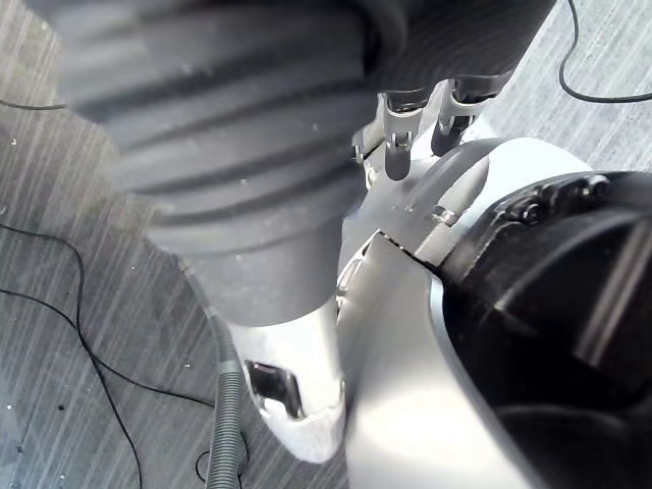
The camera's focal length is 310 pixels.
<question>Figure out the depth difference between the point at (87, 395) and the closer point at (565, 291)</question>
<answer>roughly 0.663 m</answer>
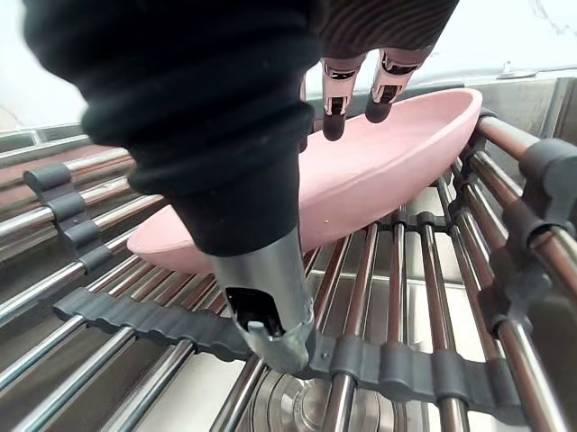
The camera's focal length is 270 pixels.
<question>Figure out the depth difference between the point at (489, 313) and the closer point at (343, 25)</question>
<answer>roughly 0.026 m</answer>
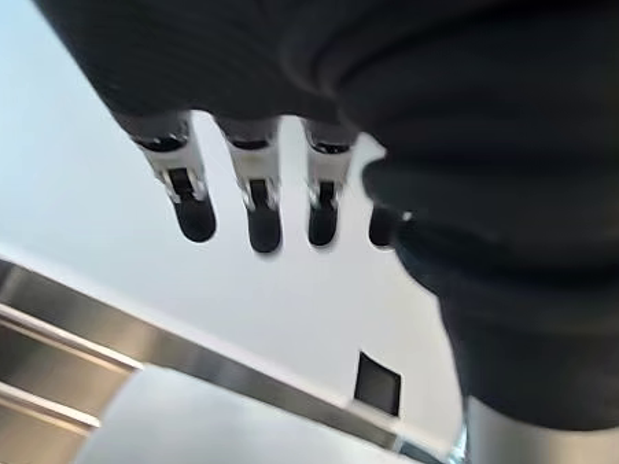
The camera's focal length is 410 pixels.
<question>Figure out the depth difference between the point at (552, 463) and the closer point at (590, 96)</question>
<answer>roughly 0.046 m</answer>
